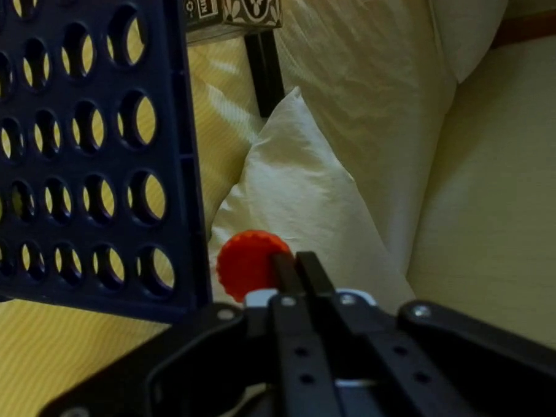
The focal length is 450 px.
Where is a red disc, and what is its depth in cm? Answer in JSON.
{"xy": [243, 268], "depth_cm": 17.4}
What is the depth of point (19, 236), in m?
0.265
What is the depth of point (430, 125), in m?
1.346
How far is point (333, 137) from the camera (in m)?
0.880
